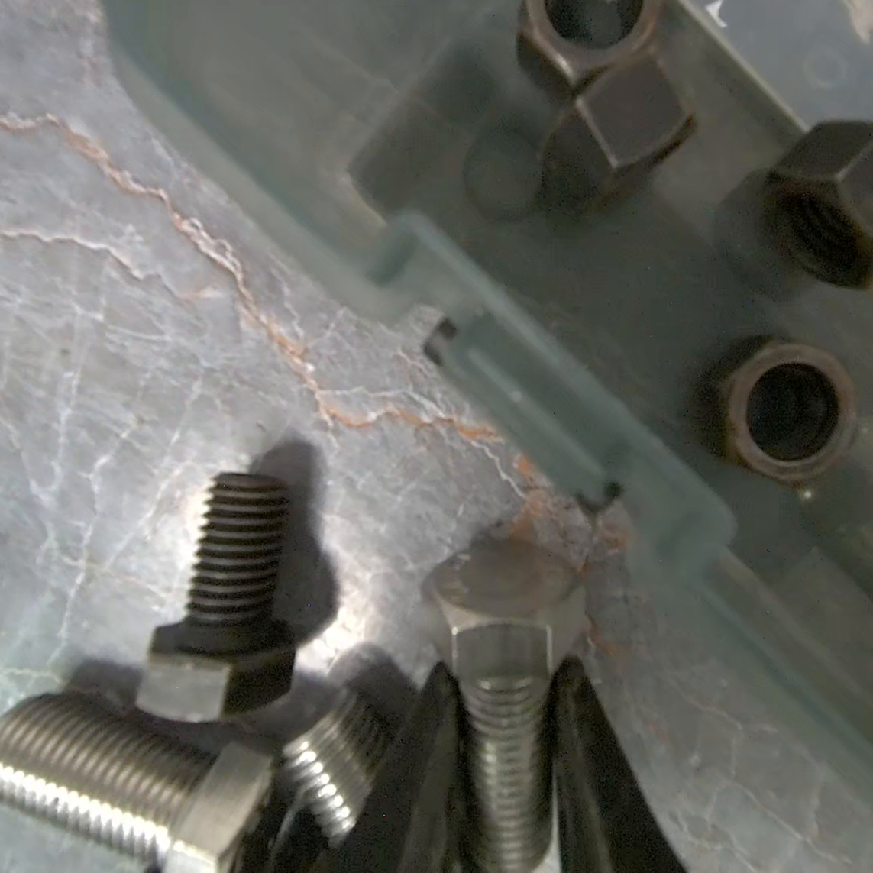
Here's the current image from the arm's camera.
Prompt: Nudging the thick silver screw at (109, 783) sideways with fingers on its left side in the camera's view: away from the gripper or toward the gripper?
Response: toward the gripper

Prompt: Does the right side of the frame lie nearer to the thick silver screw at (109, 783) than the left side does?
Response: no

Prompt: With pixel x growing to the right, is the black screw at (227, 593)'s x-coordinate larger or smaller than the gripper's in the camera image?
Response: smaller

